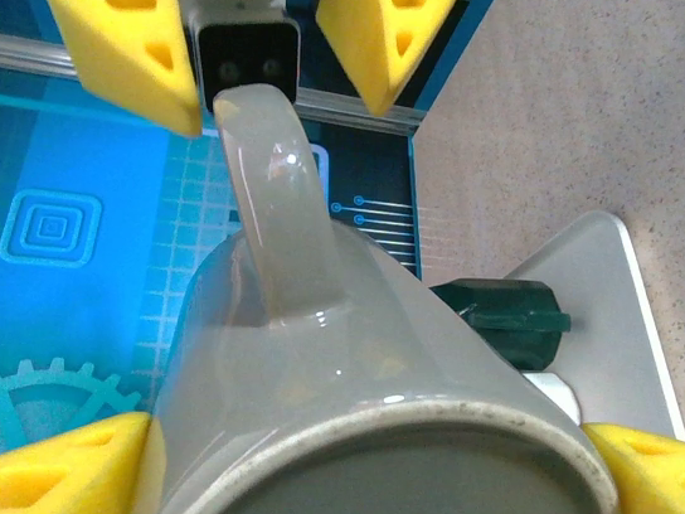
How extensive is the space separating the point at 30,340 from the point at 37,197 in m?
0.210

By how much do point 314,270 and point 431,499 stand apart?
3.8 centimetres

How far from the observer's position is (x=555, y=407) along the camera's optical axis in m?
0.066

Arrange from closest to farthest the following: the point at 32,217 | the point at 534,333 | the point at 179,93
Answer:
the point at 179,93
the point at 534,333
the point at 32,217

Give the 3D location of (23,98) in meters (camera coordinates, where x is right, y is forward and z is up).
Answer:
(-0.488, 0.770, 0.241)

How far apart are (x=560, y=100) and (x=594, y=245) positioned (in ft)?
0.505

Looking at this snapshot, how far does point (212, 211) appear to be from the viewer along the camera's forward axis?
2.525 ft

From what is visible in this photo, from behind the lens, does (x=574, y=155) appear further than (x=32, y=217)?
No

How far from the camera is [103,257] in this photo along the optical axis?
2.309 feet

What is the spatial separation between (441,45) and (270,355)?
79.3 centimetres

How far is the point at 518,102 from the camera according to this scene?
52.9 cm

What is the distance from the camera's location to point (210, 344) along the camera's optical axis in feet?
0.296

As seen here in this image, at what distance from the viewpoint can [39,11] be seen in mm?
725

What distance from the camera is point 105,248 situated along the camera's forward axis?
2.327 ft

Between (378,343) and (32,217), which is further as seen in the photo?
(32,217)

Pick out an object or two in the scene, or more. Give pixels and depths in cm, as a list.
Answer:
- handle (270, 194): 7.7 cm

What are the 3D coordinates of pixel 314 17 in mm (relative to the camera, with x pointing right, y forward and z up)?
(-41, 730, 354)

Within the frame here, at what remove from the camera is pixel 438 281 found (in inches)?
27.10
